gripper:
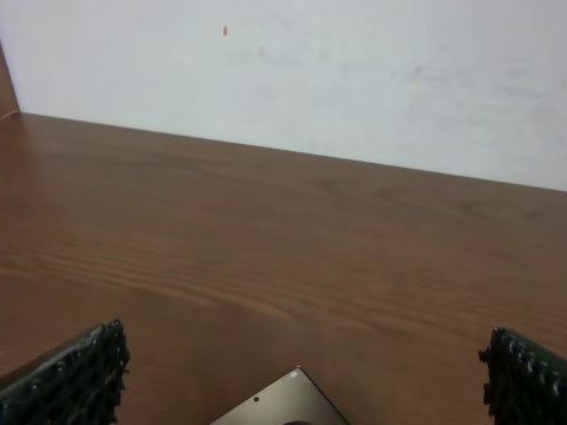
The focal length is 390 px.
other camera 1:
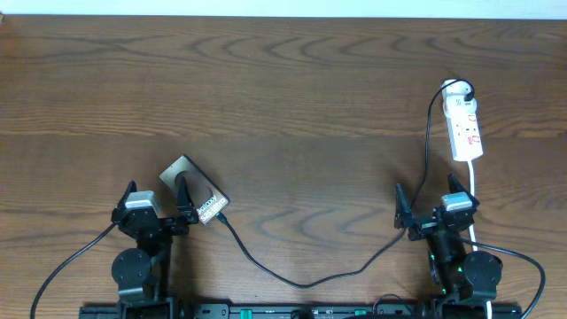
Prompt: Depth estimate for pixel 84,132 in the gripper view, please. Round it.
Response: 63 cm.

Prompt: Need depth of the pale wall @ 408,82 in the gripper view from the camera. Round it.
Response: 54 cm.

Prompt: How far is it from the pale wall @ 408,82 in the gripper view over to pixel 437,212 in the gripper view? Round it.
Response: 20 cm.

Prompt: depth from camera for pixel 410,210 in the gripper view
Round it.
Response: 49 cm.

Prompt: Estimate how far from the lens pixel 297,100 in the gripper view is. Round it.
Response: 58 cm.

